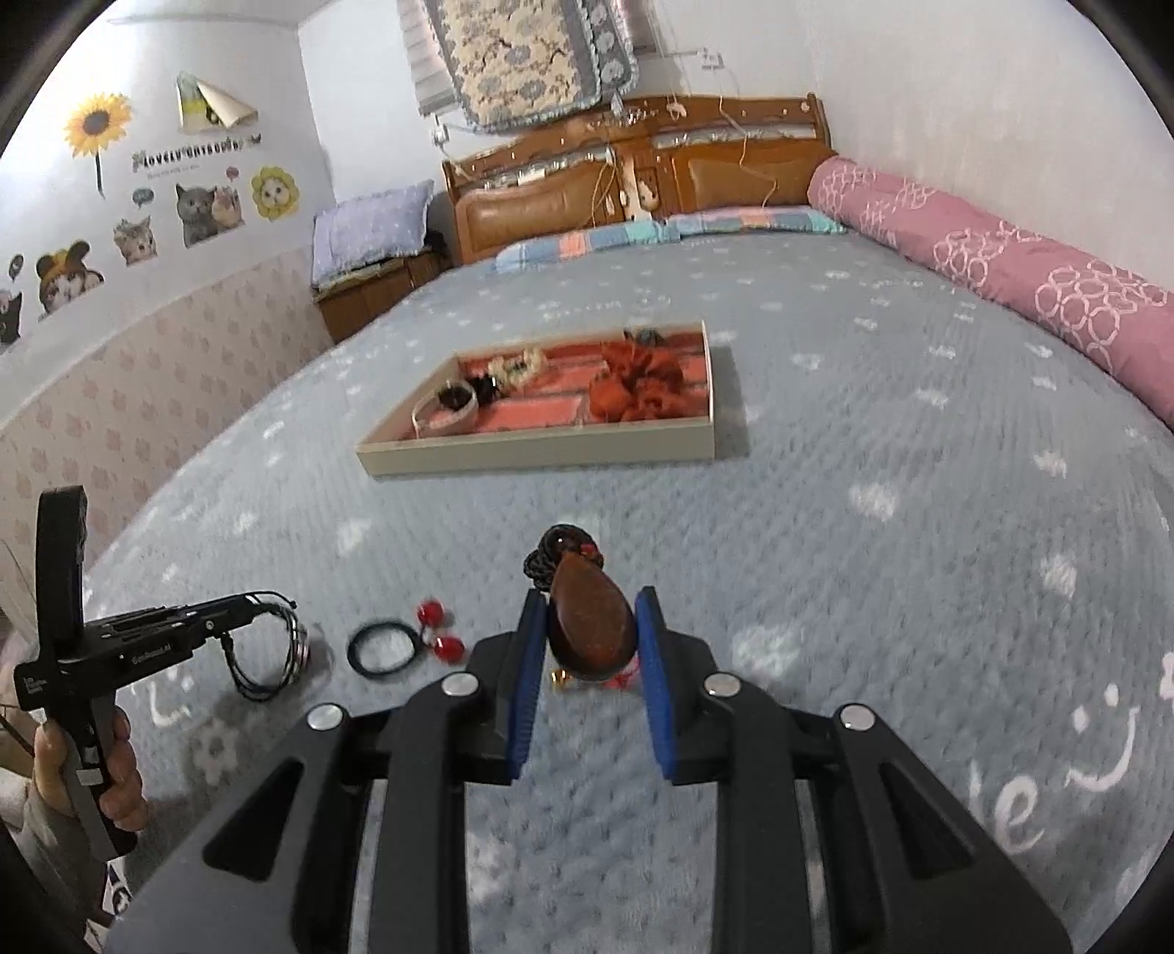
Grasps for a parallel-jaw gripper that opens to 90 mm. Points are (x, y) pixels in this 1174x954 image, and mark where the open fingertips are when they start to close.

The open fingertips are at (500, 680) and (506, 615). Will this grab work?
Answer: No

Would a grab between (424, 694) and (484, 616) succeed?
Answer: Yes

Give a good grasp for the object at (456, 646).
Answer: [[447, 677], [457, 630]]

